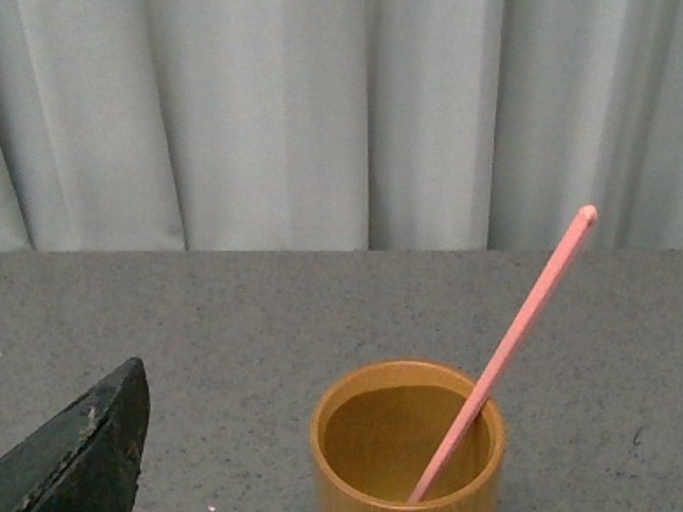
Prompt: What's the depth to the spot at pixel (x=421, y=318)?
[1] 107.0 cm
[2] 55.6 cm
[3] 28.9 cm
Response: 2

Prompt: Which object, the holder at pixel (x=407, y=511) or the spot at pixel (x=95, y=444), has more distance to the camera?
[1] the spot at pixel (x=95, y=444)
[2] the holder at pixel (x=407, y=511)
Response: 2

